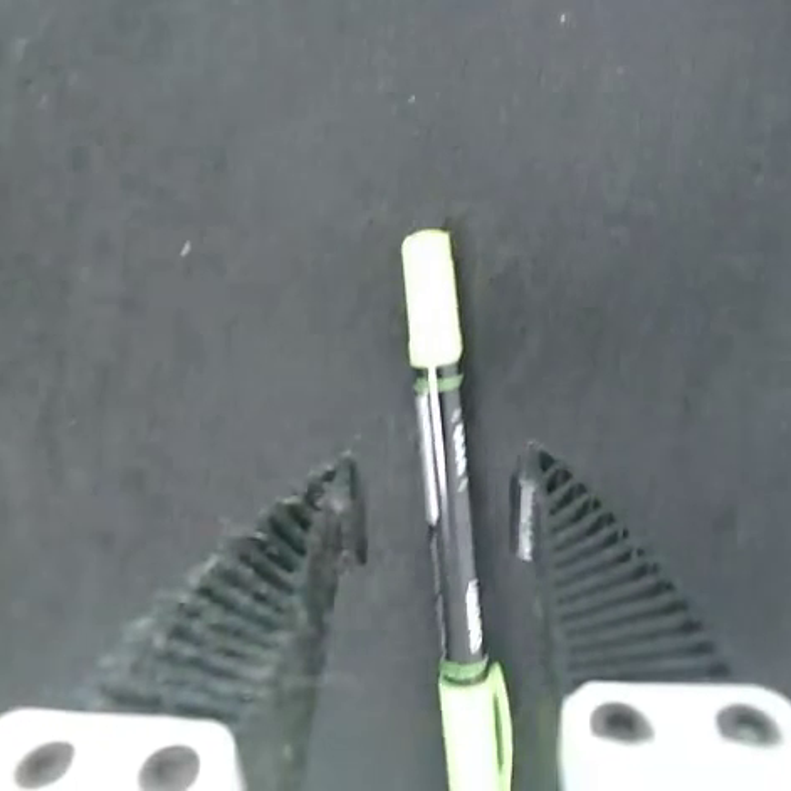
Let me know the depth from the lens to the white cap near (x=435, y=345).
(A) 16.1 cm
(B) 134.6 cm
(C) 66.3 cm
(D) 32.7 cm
A
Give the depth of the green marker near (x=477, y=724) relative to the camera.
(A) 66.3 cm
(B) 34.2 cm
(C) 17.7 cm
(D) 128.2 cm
C
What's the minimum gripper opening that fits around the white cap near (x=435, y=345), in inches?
0.4 in
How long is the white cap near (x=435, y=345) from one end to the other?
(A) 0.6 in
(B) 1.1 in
B
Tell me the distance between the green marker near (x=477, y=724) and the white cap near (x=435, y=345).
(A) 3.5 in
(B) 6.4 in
A
